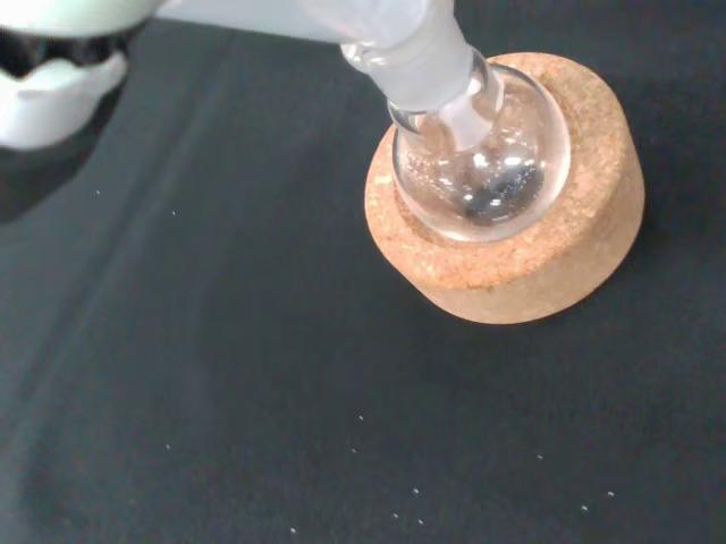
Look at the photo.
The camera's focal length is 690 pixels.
Q: Compare the depth of the spot at (334, 120) and the spot at (499, 274); which is closer to the camera? Reply in plain English.
A: Of the spot at (334, 120) and the spot at (499, 274), the lower depth value goes to the spot at (499, 274).
Q: Distance from the spot at (489, 243) to the spot at (610, 337)? Give it in cm. Round it. Reply in plain English.
A: A straight line from the spot at (610, 337) to the spot at (489, 243) would be 4 centimetres long.
Q: Which of these two is further from the camera: the spot at (134, 64), the spot at (455, 443)? Reply in plain English.
A: Ranking the spot at (134, 64) and the spot at (455, 443) by depth, the farther comes out as the spot at (134, 64).
Q: Measure how far the spot at (134, 64) and the spot at (334, 120) are from each other. Give it in cm. Round it. Reply in plain English.
A: A straight line from the spot at (134, 64) to the spot at (334, 120) would be 15 centimetres long.
Q: From the camera, how far is the spot at (489, 243)? Give it in cm. Round it. Reply in plain English.
A: From the viewpoint of this photo, the spot at (489, 243) is 19 centimetres away.
Q: What's the straight distance from the spot at (570, 249) over to the spot at (455, 443)? Give it in cm. Round it. Reply in plain English.
A: The distance from the spot at (570, 249) to the spot at (455, 443) is 7 centimetres.
Q: What's the distance to the spot at (610, 337) from the camera position? Give it in cm. Round it. Reply in plain English.
A: Looking through the camera, the spot at (610, 337) is about 19 centimetres away.
